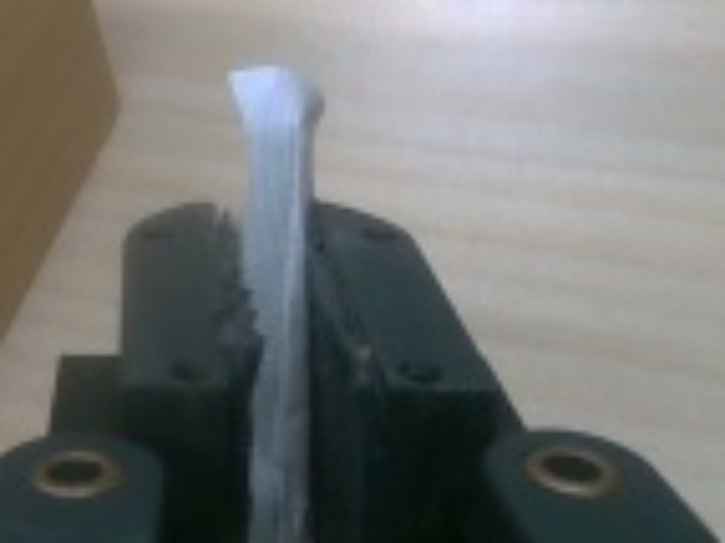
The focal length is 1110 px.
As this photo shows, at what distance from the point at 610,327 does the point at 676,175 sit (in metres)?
0.037

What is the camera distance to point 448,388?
0.077m

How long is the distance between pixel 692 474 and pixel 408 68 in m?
0.099

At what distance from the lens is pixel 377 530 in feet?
0.260

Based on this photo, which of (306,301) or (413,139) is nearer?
(306,301)

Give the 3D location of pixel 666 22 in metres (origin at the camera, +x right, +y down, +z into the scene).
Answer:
(0.060, -0.051, 0.237)

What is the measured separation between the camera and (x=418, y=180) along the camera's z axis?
0.213m

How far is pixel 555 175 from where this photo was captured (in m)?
0.213

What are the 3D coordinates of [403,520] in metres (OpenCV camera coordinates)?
(0.002, 0.017, 0.079)

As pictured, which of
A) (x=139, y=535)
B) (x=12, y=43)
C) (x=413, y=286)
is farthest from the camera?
(x=12, y=43)

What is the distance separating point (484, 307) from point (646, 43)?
0.074 meters

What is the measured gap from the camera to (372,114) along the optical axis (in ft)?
0.735

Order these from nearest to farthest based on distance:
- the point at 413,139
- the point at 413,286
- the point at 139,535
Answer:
the point at 139,535 < the point at 413,286 < the point at 413,139

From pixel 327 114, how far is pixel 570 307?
0.207ft

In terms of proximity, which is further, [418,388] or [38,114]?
[38,114]

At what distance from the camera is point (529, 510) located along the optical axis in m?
0.070

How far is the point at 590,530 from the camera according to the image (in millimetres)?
68

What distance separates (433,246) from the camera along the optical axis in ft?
0.667

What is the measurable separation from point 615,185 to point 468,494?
0.472 feet

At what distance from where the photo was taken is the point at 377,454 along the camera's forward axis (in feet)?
0.255

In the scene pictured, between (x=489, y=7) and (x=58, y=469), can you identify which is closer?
(x=58, y=469)

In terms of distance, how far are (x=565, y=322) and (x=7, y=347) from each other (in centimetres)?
9.6

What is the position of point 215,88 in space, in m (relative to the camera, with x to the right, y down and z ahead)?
(-0.031, -0.039, 0.231)
